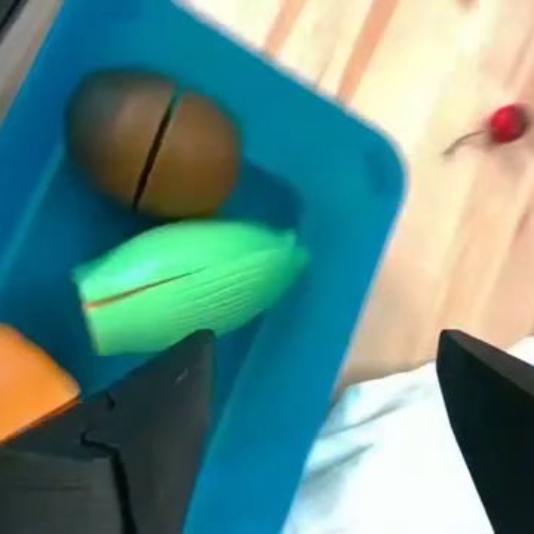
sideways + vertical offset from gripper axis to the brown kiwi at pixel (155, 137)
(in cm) left: 5.7; up: 4.2
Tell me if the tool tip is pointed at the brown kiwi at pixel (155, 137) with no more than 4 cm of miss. No.
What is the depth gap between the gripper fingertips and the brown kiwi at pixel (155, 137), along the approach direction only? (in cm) 7.2
